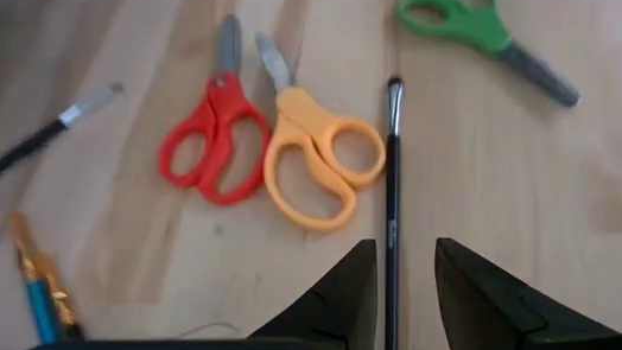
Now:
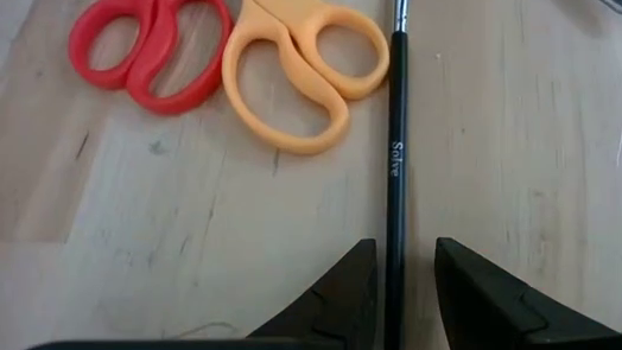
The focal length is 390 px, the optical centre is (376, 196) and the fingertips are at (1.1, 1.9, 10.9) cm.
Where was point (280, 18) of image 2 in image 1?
[305, 129]
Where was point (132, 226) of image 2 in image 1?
[203, 289]
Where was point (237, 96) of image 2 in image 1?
[275, 189]
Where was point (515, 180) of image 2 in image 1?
[485, 246]
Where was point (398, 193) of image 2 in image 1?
[393, 263]
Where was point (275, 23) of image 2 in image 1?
[301, 132]
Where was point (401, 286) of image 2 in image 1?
[396, 330]
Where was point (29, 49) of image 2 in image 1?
[130, 162]
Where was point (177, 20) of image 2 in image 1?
[231, 135]
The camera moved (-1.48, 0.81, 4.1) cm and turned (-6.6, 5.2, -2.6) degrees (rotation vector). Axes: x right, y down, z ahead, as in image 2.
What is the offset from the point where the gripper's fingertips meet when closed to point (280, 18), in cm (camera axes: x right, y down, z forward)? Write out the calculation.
Match in image 1: (305, 129)
Lens distortion: small
Corrected for the turn = (305, 129) rotated by (6.6, -5.2, 2.6) degrees = (269, 75)
Shift in y = 75 - 18 = 57 px
Pixels from centre = 75 - 196 = -121 px
Depth = (focal length · move down - pixels from centre · move ahead) / shift = (390 · 0.81 - (-121) · 4.1) / 57 = (315.9 - (-496.1)) / 57 = 812 / 57 = 14.2 cm
Right of the camera = (x - centre x) · depth / focal length = (280 - 376) · 14.2 / 390 = -3.5 cm
Down from the camera = (y - centre y) · depth / focal length = (18 - 196) · 14.2 / 390 = -6.5 cm
Offset = (right, down, depth) - fingertips = (-3.5, -6.5, 14.2) - (1.1, 1.9, 10.9) = (-4.6, -8.4, 3.3) cm
Between the fingers? no
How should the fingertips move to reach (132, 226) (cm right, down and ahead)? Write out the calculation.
Match in image 1: (203, 289)
Lens distortion: small
Corrected for the turn = (203, 289) rotated by (6.6, -5.2, 2.6) degrees = (160, 237)
Shift in x = 160 - 132 = 28 px
Pixels from centre = 160 - 376 = -216 px
Depth = (focal length · move right - pixels from centre · move ahead) / shift = (390 · (-1.48) - (-216) · 4.1) / 28 = (-577.2 - (-885.6)) / 28 = 308.4 / 28 = 11.0 cm
Right of the camera = (x - centre x) · depth / focal length = (132 - 376) · 11.0 / 390 = -6.9 cm
Down from the camera = (y - centre y) · depth / focal length = (226 - 196) · 11.0 / 390 = 0.8 cm
Offset = (right, down, depth) - fingertips = (-6.9, 0.8, 11.0) - (1.1, 1.9, 10.9) = (-8.0, -1.1, 0.1) cm
Between the fingers? no
